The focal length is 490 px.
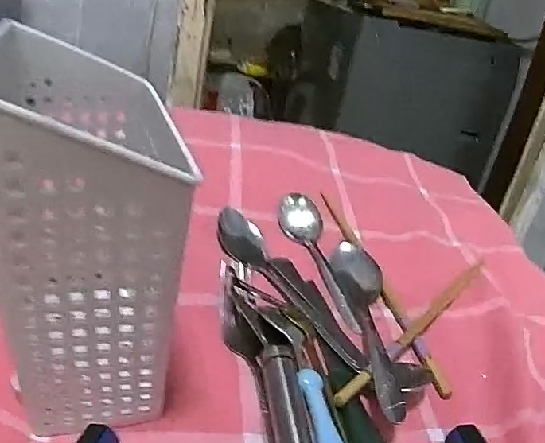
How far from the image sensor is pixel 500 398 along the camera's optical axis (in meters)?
0.274

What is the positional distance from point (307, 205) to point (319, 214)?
0.013 meters

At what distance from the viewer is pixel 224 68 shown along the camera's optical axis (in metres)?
1.863

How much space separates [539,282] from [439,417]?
0.225m

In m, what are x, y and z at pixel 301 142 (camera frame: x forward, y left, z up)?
(0.519, -0.030, 0.085)

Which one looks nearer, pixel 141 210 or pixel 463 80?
pixel 141 210

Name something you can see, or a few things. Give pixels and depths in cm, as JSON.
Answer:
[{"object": "white perforated utensil holder", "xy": [88, 258], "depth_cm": 15.5}]

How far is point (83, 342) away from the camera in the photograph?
0.174 meters

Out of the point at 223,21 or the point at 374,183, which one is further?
the point at 223,21

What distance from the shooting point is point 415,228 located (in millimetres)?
435

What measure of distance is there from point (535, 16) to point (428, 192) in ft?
3.228

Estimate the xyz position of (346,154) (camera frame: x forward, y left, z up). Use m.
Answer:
(0.537, -0.081, 0.075)

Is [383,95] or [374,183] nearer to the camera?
[374,183]

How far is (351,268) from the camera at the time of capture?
34.6cm

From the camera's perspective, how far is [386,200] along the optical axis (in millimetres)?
471

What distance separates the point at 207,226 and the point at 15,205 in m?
0.233

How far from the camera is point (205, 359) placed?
261 mm

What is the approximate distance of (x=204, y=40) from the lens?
757 mm
